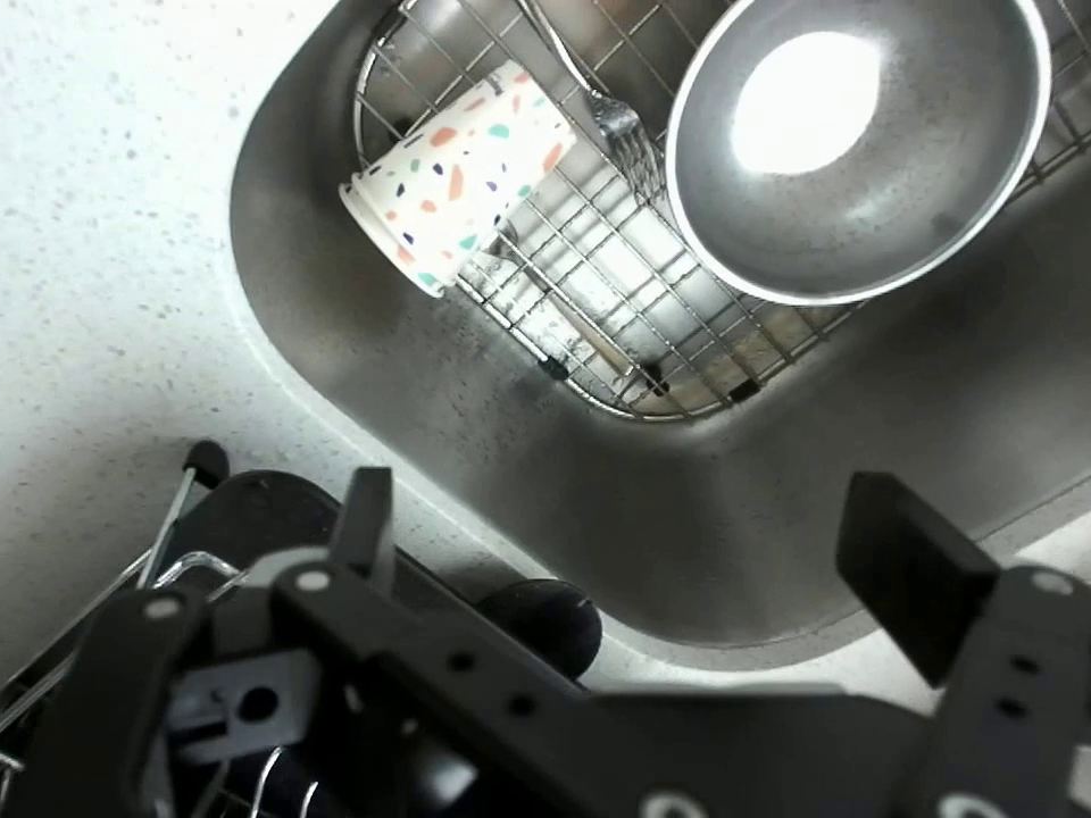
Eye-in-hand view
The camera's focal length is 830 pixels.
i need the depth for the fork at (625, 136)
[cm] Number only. 51.5
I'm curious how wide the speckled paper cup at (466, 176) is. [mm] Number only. 71
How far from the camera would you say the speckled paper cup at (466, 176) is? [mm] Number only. 452
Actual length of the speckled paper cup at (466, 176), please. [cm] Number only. 12.1
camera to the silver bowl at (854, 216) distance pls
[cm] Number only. 50.5
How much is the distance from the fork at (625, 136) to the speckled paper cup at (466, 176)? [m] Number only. 0.124
